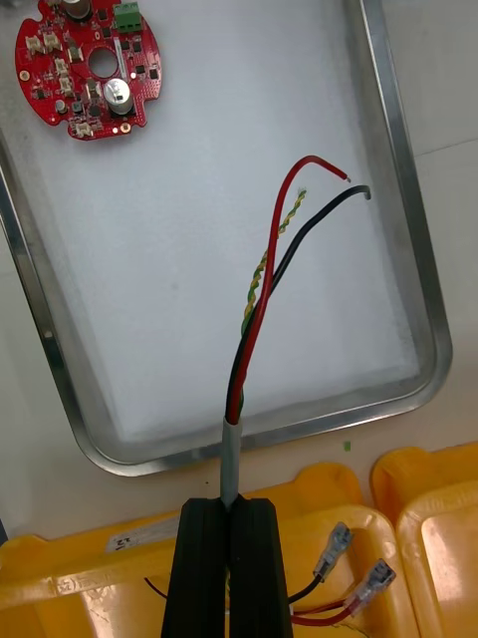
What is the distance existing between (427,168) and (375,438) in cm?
19.5

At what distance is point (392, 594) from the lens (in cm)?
23.8

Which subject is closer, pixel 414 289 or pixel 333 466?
pixel 414 289

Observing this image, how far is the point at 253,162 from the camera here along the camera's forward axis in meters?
0.265

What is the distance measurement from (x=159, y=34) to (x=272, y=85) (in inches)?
3.16

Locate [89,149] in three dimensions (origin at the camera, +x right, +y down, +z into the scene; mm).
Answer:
(-96, -115, 264)

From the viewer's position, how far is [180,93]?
0.259m

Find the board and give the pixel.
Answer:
(89, 65)

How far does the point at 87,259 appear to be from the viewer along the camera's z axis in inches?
10.83

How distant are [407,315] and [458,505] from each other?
12.1 cm

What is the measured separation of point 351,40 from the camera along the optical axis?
0.248 meters

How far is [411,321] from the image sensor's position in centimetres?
26.9

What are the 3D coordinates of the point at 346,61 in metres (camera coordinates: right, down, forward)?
(0.075, -0.167, 0.253)

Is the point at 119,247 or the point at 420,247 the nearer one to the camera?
the point at 420,247

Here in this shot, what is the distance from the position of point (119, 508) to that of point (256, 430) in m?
0.136

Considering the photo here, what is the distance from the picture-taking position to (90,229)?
27.2 cm

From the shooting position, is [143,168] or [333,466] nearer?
[143,168]

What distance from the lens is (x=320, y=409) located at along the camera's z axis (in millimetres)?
268
